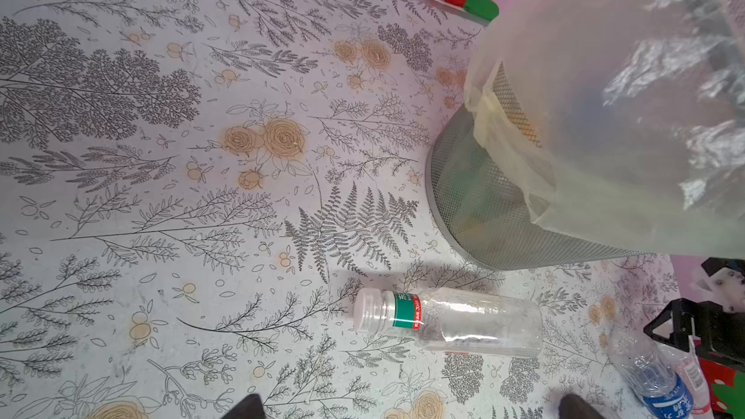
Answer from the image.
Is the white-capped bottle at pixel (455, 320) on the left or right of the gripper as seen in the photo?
right
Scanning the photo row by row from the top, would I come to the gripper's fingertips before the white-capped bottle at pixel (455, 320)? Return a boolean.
false
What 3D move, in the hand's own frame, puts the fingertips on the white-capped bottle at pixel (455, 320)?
right: 0.037 metres / down: 0.111 metres / forward: 0.161 metres
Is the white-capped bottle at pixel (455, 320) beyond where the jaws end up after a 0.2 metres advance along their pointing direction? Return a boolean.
false
